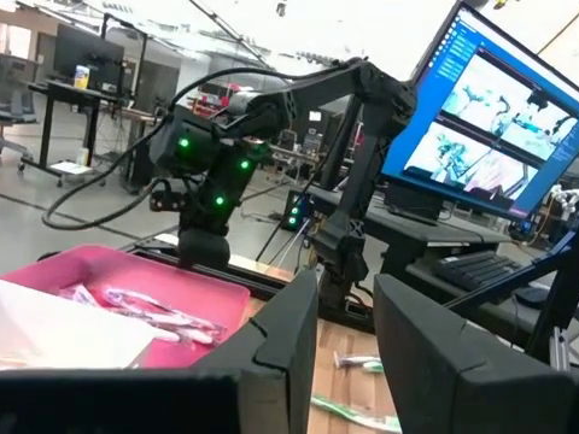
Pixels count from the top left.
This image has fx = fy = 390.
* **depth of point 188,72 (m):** 5.53
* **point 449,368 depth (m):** 0.06
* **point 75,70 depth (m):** 3.76
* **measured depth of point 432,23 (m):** 4.72
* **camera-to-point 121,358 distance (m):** 0.35
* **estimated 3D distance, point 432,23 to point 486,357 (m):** 5.52
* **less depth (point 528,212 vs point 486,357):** point 486,357
